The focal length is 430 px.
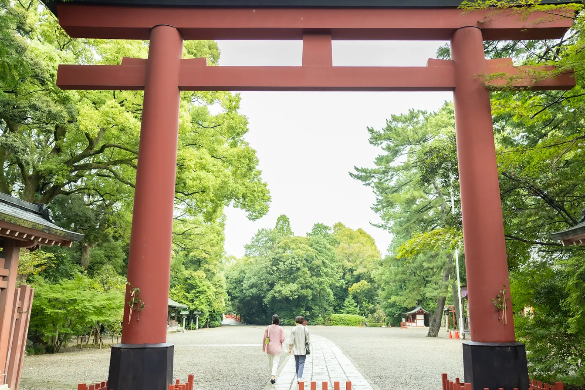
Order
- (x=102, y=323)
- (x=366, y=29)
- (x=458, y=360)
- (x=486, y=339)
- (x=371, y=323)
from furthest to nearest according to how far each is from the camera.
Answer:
1. (x=371, y=323)
2. (x=102, y=323)
3. (x=458, y=360)
4. (x=366, y=29)
5. (x=486, y=339)

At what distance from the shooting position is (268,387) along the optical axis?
8.74 metres

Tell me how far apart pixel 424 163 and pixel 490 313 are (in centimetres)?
658

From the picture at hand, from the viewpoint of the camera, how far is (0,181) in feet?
45.5

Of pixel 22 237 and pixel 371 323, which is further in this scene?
pixel 371 323

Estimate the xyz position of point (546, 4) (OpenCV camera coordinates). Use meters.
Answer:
(3.85, -2.90, 6.42)

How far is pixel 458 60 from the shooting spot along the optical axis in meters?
6.53

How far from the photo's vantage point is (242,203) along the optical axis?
1740cm

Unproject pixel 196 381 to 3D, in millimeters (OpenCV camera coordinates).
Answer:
(-2182, 4264, 9961)

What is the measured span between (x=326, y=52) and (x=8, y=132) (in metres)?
11.7

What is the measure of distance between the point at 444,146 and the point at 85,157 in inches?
456

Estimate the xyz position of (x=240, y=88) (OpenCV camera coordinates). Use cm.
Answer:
(-79, -162, 666)

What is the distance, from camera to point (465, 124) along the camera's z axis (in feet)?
20.5

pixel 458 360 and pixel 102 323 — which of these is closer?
pixel 458 360

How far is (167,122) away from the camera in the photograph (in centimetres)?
638

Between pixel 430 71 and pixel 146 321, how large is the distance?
5.42 m

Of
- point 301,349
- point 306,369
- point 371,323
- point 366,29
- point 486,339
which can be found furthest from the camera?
point 371,323

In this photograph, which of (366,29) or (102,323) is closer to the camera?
(366,29)

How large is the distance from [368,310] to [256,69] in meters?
43.6

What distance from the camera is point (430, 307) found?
115ft

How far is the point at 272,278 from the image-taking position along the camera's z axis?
44318 millimetres

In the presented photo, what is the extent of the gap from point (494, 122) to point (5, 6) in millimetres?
11479

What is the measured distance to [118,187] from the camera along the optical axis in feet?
54.1
